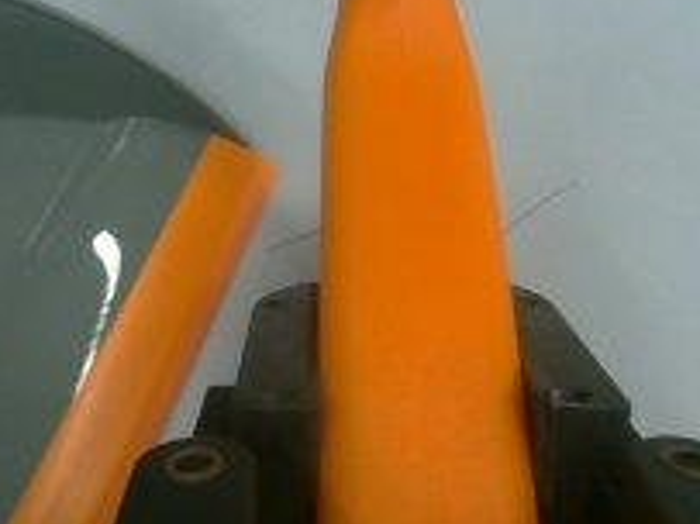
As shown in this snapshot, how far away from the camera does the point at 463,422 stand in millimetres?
80

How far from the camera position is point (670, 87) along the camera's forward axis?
0.199 metres

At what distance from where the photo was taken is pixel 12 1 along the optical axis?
19.5 centimetres

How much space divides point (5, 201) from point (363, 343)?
11.6cm

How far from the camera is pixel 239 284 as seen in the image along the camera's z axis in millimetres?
161

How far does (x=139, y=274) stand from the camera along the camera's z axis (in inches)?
6.30

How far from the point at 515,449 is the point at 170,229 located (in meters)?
0.101

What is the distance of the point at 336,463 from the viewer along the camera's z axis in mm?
79

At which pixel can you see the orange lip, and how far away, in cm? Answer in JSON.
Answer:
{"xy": [136, 356], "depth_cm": 14.5}

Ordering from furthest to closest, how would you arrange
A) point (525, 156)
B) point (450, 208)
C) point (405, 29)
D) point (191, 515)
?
point (525, 156)
point (405, 29)
point (450, 208)
point (191, 515)

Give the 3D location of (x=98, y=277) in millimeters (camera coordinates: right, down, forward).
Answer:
(-54, 3, 159)

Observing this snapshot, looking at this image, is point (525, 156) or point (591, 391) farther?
point (525, 156)

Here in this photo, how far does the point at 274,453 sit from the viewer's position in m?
0.077

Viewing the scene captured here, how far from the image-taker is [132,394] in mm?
142

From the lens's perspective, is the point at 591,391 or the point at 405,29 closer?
the point at 591,391

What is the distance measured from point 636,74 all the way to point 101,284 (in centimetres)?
14.5

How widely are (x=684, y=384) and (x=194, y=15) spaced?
149mm

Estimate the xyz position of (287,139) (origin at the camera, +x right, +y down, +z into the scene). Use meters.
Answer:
(-0.015, -0.029, 0.181)
